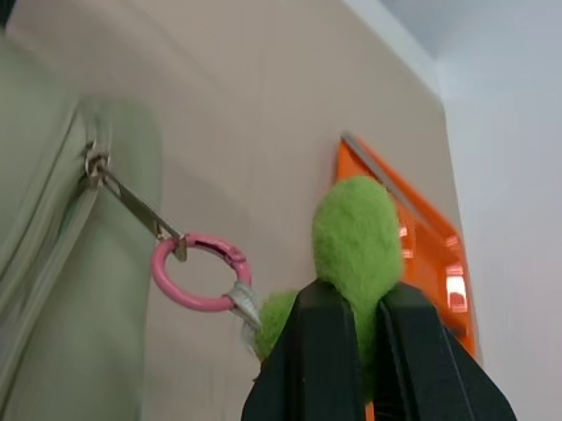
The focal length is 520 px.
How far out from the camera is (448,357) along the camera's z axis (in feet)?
0.225

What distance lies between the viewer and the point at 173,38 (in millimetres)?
453

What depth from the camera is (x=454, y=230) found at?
2.215 feet

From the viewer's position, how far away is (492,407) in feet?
0.208

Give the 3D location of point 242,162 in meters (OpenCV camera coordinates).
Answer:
(-0.032, -0.041, 0.451)

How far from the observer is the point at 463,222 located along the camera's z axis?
71.9 cm

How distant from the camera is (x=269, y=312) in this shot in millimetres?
111

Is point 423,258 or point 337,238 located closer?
point 337,238

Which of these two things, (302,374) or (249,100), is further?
(249,100)

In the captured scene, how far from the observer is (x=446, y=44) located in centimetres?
87.7

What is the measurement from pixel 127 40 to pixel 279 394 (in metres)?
0.395

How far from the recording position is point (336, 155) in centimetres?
57.4

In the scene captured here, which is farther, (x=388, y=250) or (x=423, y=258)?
(x=423, y=258)

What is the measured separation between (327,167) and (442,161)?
1.036 ft

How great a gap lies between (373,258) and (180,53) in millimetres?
407

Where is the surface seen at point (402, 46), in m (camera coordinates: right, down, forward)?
(0.203, -0.272, 0.867)
